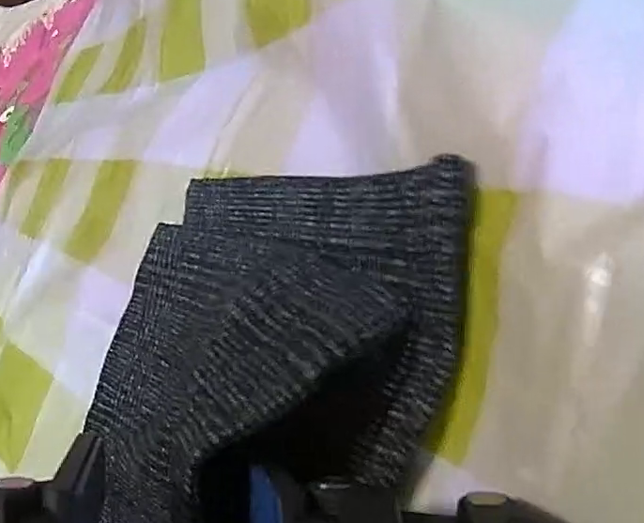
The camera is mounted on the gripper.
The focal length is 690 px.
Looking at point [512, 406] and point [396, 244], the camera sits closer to point [512, 406].
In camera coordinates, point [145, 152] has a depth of 0.33 m.
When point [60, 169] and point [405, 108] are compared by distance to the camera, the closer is point [405, 108].
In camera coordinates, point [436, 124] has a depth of 0.17 m.
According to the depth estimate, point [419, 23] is 0.19 m from the camera.
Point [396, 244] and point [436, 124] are 0.04 m apart.
